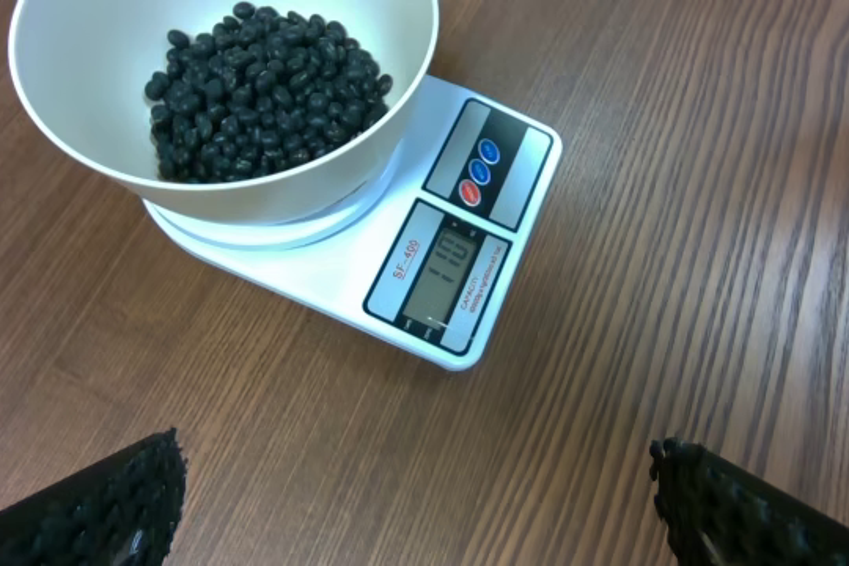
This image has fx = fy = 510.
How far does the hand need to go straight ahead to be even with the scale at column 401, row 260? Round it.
17 centimeters ahead.
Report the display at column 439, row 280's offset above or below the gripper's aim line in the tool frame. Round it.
Shift 4 centimeters down.
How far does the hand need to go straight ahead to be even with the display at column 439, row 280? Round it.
16 centimeters ahead.
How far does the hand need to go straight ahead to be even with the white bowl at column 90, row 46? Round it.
18 centimeters ahead.
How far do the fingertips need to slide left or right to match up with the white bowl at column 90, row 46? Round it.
Best guess: 16 centimeters to the left.
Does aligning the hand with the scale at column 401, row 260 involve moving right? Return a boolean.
false
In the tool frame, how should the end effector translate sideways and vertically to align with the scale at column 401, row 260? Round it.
Move the gripper 2 centimeters to the left and 3 centimeters down.
